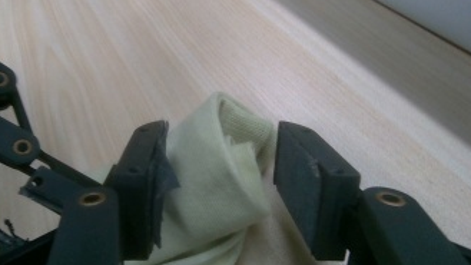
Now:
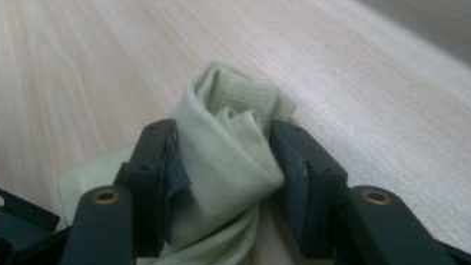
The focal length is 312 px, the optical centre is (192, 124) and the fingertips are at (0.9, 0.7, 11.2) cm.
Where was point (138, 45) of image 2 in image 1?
[142, 67]
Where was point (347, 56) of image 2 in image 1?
[326, 94]
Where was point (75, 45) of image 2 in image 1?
[81, 61]
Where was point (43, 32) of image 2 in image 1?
[51, 46]
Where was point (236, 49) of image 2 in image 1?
[232, 80]
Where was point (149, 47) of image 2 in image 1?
[152, 71]
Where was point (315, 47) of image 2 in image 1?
[300, 85]
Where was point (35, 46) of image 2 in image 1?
[42, 59]
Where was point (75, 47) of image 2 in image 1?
[81, 64]
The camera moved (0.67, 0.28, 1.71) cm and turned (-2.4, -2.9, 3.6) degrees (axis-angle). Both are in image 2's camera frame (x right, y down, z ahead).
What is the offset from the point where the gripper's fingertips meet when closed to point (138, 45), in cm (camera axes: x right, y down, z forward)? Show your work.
Match in image 1: (142, 67)
Lens distortion: small
With the camera's turn undone = (142, 67) rotated by (2.4, 2.9, -3.6) degrees = (154, 57)
Parallax in x = 154 - 138 = 16 px
Pixels from centre = 154 - 192 = -38 px
Depth = (focal length * move right - pixels from centre * move ahead) / parallax = (312 * 0.67 - (-38) * 1.71) / 16 = (209.04 - (-64.98)) / 16 = 274.02 / 16 = 17.1 cm
Right of the camera = (x - centre x) * depth / focal length = (138 - 192) * 17.1 / 312 = -3.0 cm
Down from the camera = (y - centre y) * depth / focal length = (45 - 124) * 17.1 / 312 = -4.3 cm
From the fingertips = (right, down, depth) - fingertips = (-3.0, -4.3, 17.1) - (0.9, 0.7, 11.2) = (-3.9, -5.0, 5.9) cm
If I closed now, would that point be between the fingertips? no
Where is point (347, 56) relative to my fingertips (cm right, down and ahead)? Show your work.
Match in image 1: (326, 94)
Lens distortion: small
With the camera's turn undone = (326, 94) rotated by (2.4, 2.9, -3.6) degrees = (343, 71)
Parallax in y = 71 - 56 = 15 px
Pixels from centre = 71 - 124 = -53 px
Depth = (focal length * move down - pixels from centre * move ahead) / parallax = (312 * 0.28 - (-53) * 1.71) / 15 = (87.36 - (-90.63)) / 15 = 177.99 / 15 = 11.9 cm
Right of the camera = (x - centre x) * depth / focal length = (347 - 192) * 11.9 / 312 = 5.9 cm
Down from the camera = (y - centre y) * depth / focal length = (56 - 124) * 11.9 / 312 = -2.6 cm
From the fingertips = (right, down, depth) - fingertips = (5.9, -2.6, 11.9) - (0.9, 0.7, 11.2) = (5.0, -3.3, 0.7) cm
If I closed now, would that point be between the fingertips? no
